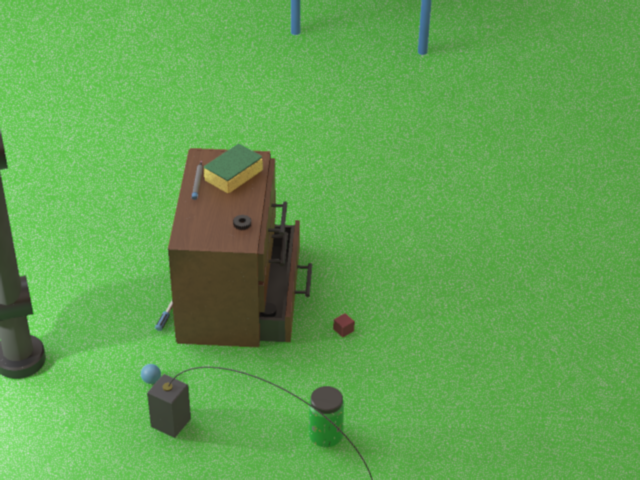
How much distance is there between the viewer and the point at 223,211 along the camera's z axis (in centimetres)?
277.4

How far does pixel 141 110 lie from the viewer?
3519 mm

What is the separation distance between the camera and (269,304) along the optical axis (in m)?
2.925

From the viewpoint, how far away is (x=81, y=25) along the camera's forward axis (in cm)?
383.5

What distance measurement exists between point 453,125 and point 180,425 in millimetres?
1250

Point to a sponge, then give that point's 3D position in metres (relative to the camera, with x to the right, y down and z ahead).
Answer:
[233, 168], at (-0.188, -0.155, 2.822)

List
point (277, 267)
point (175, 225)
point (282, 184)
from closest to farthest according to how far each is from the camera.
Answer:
1. point (175, 225)
2. point (277, 267)
3. point (282, 184)

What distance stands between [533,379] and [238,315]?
2.130ft

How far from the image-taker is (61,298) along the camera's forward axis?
2.967 meters

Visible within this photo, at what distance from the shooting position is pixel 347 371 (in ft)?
9.217

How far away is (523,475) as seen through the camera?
2604 millimetres

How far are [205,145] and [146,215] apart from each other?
312mm

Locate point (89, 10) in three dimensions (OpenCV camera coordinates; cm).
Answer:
(-69.0, -68.7, 389.8)

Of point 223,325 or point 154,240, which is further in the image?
point 154,240

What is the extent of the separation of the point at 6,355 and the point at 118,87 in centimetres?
107.1

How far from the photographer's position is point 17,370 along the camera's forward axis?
275.7 cm

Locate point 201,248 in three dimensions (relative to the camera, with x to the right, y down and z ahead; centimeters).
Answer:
(-24.4, 1.8, 268.4)

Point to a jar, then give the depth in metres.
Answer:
(332, 410), 2.576 metres
